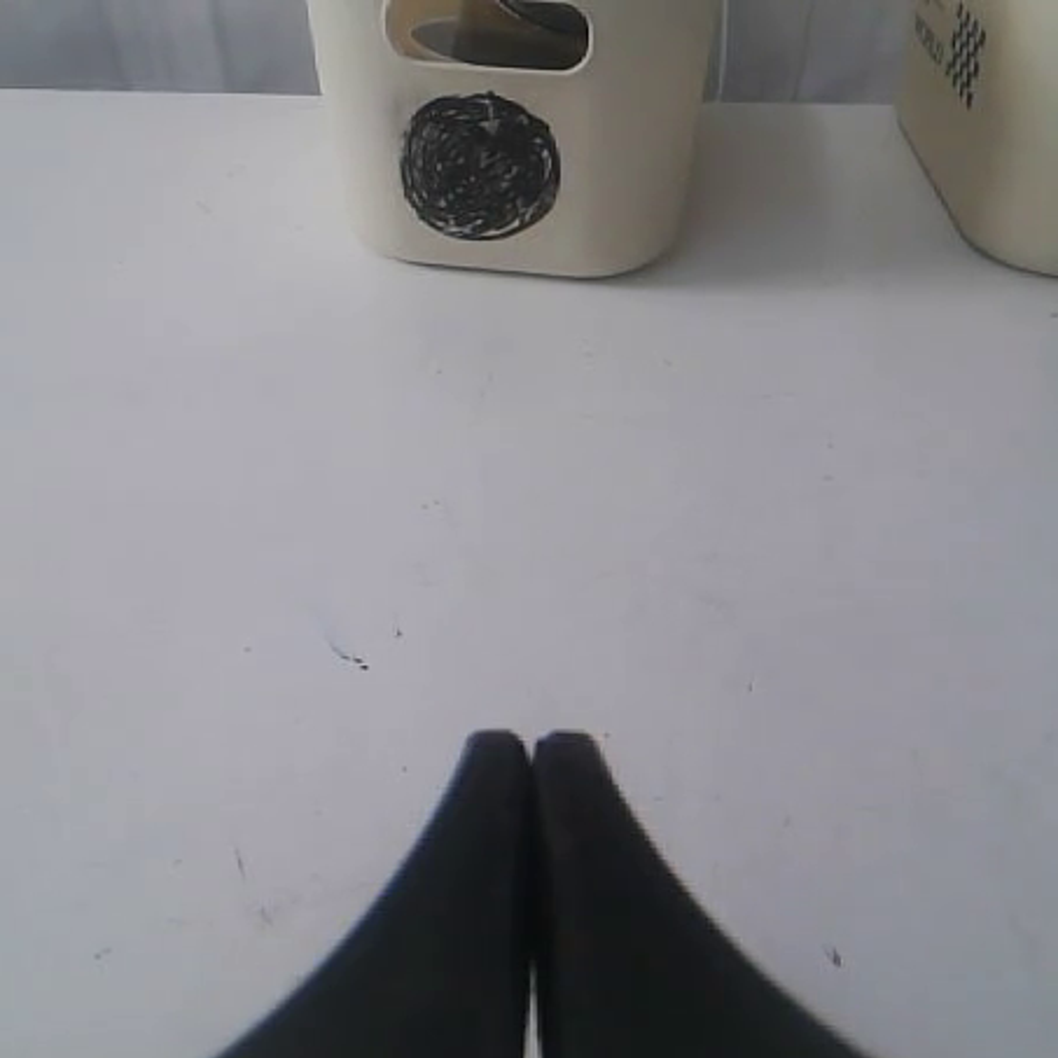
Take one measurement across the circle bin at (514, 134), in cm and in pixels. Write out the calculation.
Real size ≈ 14.7 cm
Edge pixels: (337, 138), (692, 138)
Size in pixels = 692 - 337 = 355 px
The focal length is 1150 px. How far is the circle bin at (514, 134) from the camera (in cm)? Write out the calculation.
Depth = focal length × real size / size in pixels = 1150 × 14.7 / 355 = 47.6 cm
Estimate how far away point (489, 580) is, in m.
0.35
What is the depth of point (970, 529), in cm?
38.1
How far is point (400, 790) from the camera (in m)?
0.29
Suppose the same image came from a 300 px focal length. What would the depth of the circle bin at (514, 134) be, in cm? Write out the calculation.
Depth = focal length × real size / size in pixels = 300 × 14.7 / 355 = 12.4 cm
